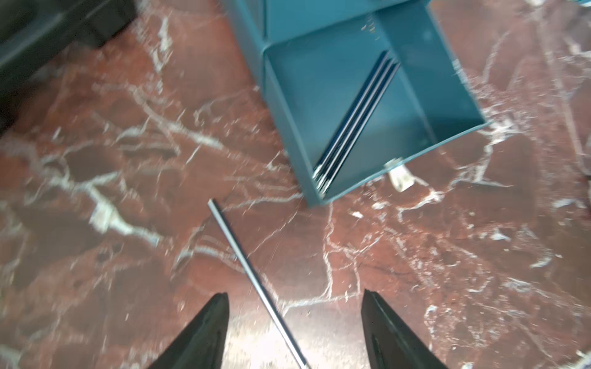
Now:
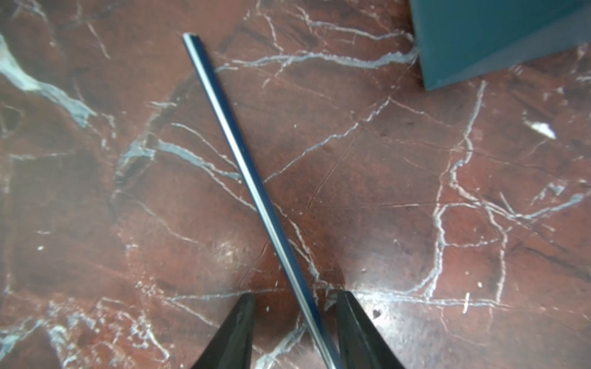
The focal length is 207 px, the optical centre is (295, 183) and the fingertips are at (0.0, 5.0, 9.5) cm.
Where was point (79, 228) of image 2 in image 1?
[151, 300]
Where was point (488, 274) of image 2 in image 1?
[352, 280]
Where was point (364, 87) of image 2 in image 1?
[285, 209]
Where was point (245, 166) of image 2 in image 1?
[238, 251]
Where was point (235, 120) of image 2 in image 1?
[232, 231]
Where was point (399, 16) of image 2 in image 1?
[294, 180]
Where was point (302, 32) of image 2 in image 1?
[257, 191]
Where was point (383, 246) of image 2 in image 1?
[304, 277]
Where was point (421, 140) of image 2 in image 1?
[312, 227]
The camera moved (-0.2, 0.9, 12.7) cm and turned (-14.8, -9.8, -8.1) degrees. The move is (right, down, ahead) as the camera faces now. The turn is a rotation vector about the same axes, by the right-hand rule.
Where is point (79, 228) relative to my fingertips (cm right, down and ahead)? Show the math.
In image 1: (151, 300)
Lens distortion: small
Corrected for the turn = (151, 300) rotated by (14.8, 9.8, 8.1) degrees = (199, 215)
Disparity in x = 199 − 79 = 120 px
Pixels from centre = 199 − 295 = -96 px
Depth = (focal length × move right − pixels from centre × move ahead) ÷ disparity = (207 × (-0.2) − (-96) × 12.7) ÷ 120 = (-41.4 − (-1219.2)) ÷ 120 = 1177.8 ÷ 120 = 9.8 cm
Right of the camera = (x − centre x) × depth ÷ focal length = (79 − 295) × 9.8 ÷ 207 = -10.2 cm
Down from the camera = (y − centre y) × depth ÷ focal length = (228 − 183) × 9.8 ÷ 207 = 2.1 cm
From the fingertips = (right, down, depth) − fingertips = (-10.2, 2.1, 9.8) − (0.0, 5.0, 9.5) = (-10.2, -2.9, 0.3) cm
Between the fingers? no
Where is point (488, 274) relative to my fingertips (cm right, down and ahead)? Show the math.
In image 1: (352, 280)
Lens distortion: small
Corrected for the turn = (352, 280) rotated by (14.8, 9.8, 8.1) degrees = (375, 233)
Disparity in x = 375 − 488 = -113 px
Pixels from centre = 375 − 295 = 80 px
Depth = (focal length × move right − pixels from centre × move ahead) ÷ disparity = (207 × (-0.2) − 80 × 12.7) ÷ (-113) = (-41.4 − 1016) ÷ (-113) = -1057.4 ÷ (-113) = 9.4 cm
Right of the camera ≈ 8.8 cm
Down from the camera ≈ 3.9 cm
From the fingertips = (right, down, depth) − fingertips = (8.8, 3.9, 9.4) − (0.0, 5.0, 9.5) = (8.8, -1.1, -0.1) cm
Between the fingers? no
